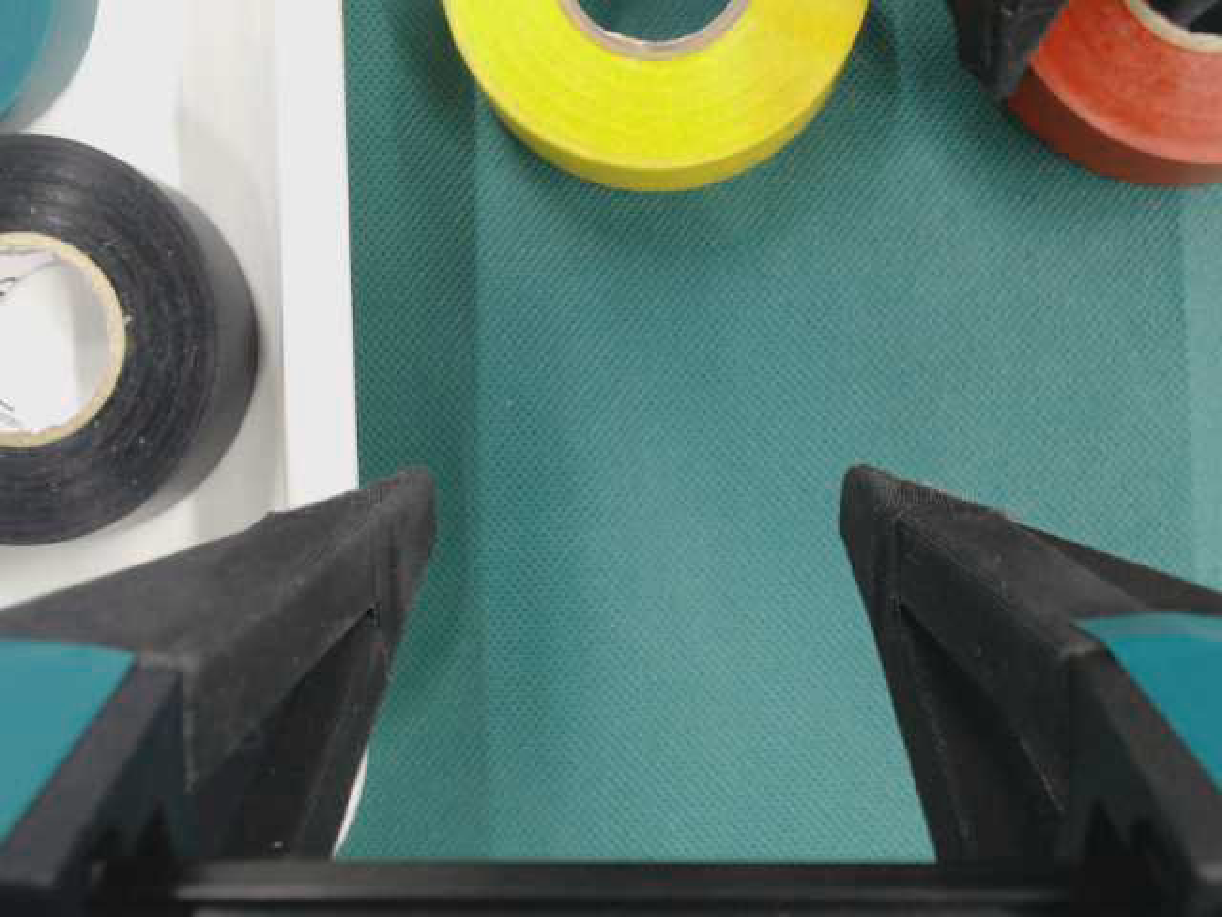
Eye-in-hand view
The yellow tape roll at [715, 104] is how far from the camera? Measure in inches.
8.1 inches
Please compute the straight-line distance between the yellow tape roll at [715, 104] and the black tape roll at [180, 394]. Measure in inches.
4.0 inches
